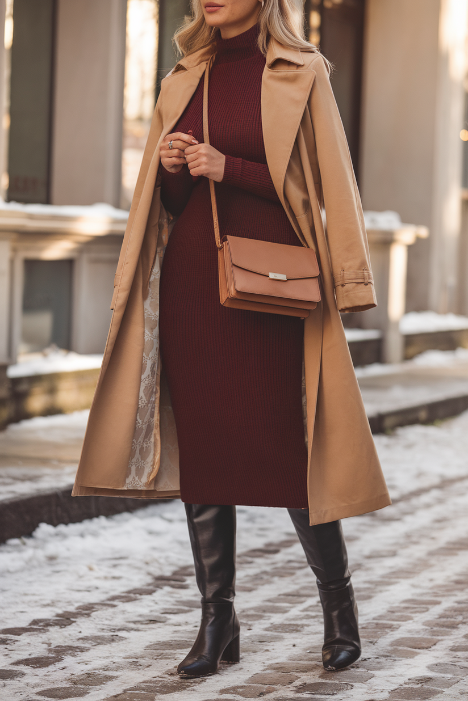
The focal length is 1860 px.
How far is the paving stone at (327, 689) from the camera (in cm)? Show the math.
Opposite edges: (298, 686), (352, 688)
Real size: about 14.4 cm
Apparent size = sqrt((352 - 298)^2 + (688 - 686)^2) = 54 px
Depth = focal length * real size / apparent size = 1860 * 14.4 / 54 = 496.0 cm
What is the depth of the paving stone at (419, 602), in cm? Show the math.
Opposite edges: (402, 601), (440, 602)
Real size: about 13.7 cm
Apparent size = sqrt((440 - 402)^2 + (602 - 601)^2) = 38 px
Depth = focal length * real size / apparent size = 1860 * 13.7 / 38 = 670.6 cm
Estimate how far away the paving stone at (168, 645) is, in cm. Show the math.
Opposite edges: (145, 646), (192, 645)
Real size: about 14.3 cm
Apparent size = sqrt((192 - 145)^2 + (646 - 645)^2) = 47 px
Depth = focal length * real size / apparent size = 1860 * 14.3 / 47 = 565.9 cm
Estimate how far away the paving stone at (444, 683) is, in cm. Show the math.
Opposite edges: (426, 682), (457, 682)
Real size: about 8.5 cm
Apparent size = 457 - 426 = 31 px
Depth = focal length * real size / apparent size = 1860 * 8.5 / 31 = 510.0 cm
